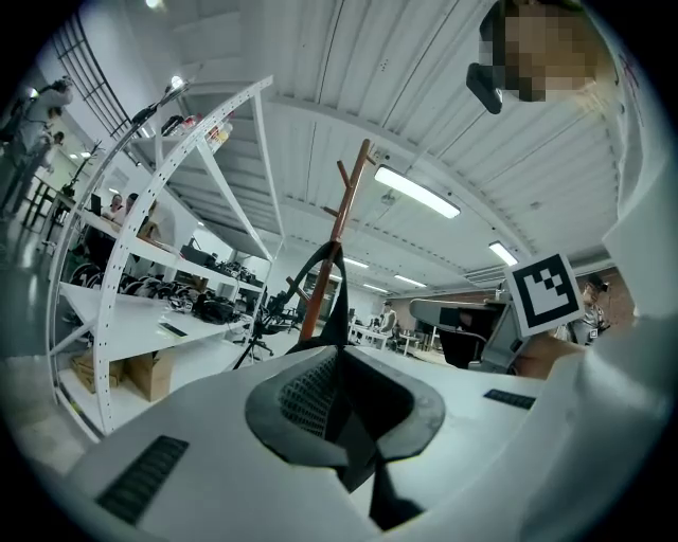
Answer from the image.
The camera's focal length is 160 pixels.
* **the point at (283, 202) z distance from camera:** 3009 mm
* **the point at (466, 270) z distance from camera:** 3780 mm
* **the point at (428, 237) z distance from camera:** 3018 mm
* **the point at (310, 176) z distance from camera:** 2331 mm
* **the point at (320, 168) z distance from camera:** 2151 mm
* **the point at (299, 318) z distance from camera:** 5190 mm
